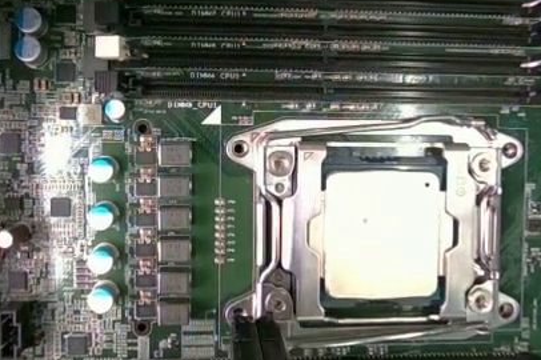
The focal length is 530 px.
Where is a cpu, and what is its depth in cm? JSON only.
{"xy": [383, 231], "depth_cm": 17.6}
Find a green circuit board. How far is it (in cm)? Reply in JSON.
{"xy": [179, 272], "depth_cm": 17.3}
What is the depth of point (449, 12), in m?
0.181
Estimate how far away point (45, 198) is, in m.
0.176
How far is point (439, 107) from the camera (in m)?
0.182
